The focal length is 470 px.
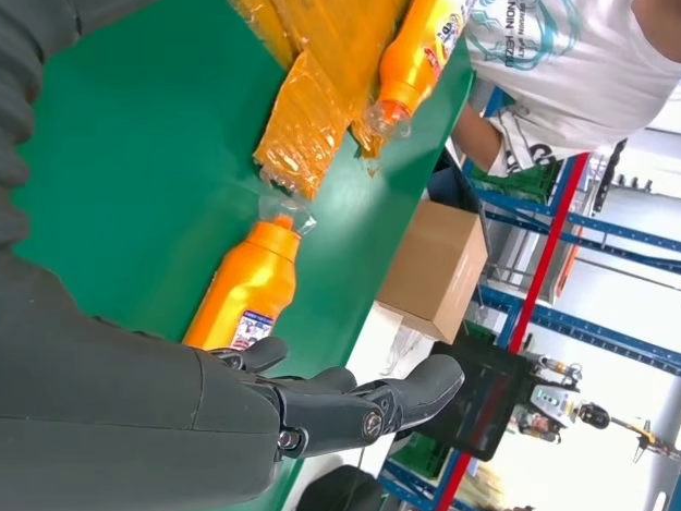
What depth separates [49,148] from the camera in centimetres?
30.4

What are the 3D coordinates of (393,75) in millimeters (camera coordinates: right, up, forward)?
(65, 218, 570)

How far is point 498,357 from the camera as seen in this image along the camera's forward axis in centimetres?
213.9

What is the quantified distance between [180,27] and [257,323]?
259mm

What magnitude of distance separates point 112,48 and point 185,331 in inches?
10.04

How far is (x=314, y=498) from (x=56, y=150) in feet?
2.582

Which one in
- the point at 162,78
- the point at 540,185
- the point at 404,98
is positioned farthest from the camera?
the point at 540,185

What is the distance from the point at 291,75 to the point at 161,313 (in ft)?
0.849

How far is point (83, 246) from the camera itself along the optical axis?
0.342 metres

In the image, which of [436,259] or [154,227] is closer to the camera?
[154,227]

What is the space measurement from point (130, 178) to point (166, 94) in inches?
2.78

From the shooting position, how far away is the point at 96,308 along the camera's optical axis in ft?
1.203

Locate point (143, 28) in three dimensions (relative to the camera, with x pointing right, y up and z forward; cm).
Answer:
(-13.9, 16.0, 33.3)

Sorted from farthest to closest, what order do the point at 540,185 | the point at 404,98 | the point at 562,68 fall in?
the point at 540,185 → the point at 562,68 → the point at 404,98

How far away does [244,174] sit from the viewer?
0.464m

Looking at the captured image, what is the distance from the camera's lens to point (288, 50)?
1.515 feet

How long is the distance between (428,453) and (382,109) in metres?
2.398

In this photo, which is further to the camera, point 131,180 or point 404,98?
point 404,98

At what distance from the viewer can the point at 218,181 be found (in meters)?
0.436

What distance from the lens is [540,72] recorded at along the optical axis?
817 mm

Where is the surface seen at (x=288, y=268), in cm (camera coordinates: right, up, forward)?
(-5.2, -1.3, 46.9)

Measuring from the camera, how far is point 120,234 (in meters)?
0.366

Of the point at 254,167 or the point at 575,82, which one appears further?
the point at 575,82
